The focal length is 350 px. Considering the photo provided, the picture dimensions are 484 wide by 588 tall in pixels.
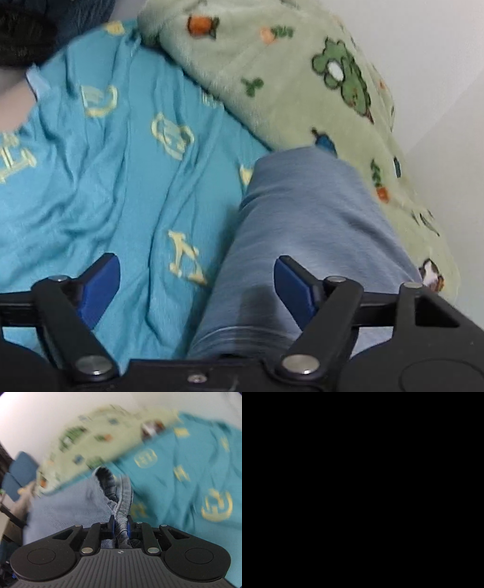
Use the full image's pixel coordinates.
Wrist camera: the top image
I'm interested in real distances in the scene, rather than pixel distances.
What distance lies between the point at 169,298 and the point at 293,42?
0.532 m

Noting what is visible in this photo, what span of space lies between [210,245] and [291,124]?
0.317 metres

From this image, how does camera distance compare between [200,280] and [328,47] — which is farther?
[328,47]

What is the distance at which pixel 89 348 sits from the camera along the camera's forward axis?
0.063 metres

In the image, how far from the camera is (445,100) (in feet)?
3.800

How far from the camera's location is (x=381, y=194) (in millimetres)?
629

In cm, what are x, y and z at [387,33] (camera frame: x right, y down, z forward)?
(51.8, -54.7, 103.7)

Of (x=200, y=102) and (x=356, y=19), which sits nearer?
(x=200, y=102)

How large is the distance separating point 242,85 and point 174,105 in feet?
0.434

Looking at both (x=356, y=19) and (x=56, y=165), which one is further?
(x=356, y=19)

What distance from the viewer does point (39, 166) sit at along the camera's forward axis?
0.237 meters

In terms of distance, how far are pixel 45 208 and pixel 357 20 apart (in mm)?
1131

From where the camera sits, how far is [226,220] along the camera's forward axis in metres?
0.352

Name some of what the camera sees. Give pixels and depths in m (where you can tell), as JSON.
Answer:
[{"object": "dark bin", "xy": [11, 34]}, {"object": "turquoise bedsheet", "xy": [77, 177], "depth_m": 0.246}, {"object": "green fleece blanket", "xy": [288, 65], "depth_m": 0.580}]

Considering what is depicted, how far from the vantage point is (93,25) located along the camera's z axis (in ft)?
2.736

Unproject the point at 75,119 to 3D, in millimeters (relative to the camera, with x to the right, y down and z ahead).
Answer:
(-152, -71, 292)

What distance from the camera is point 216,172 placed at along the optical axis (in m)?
0.405

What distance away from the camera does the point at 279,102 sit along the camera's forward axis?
1.824 ft
